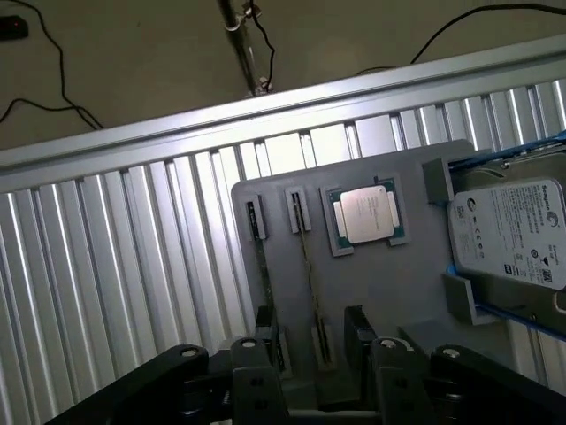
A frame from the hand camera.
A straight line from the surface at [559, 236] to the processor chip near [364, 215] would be 12.7 centimeters long.
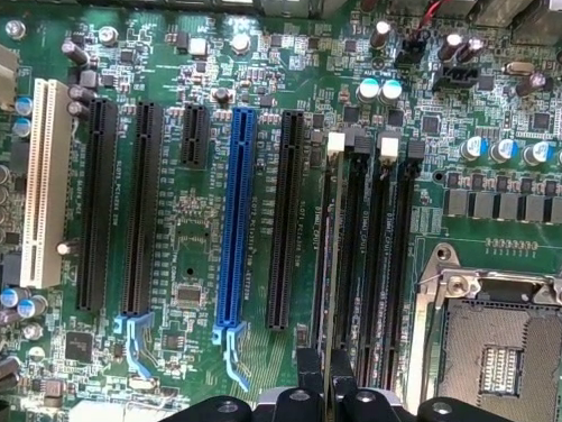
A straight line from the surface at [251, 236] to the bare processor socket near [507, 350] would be 11.8 centimeters long.
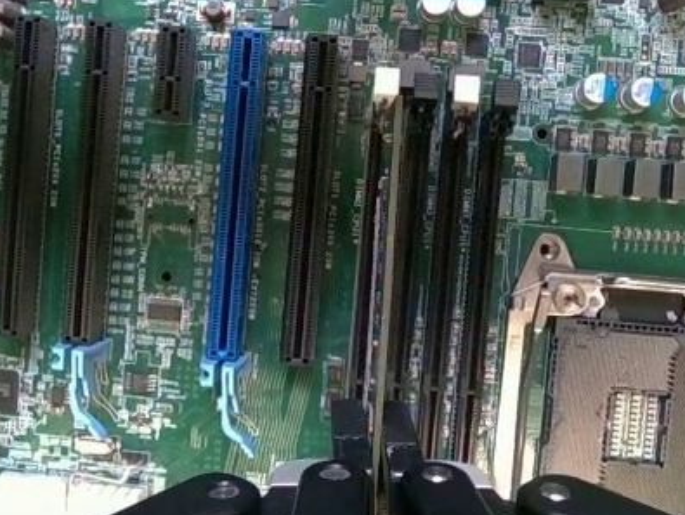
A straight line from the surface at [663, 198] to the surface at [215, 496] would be 14.5 centimeters long.
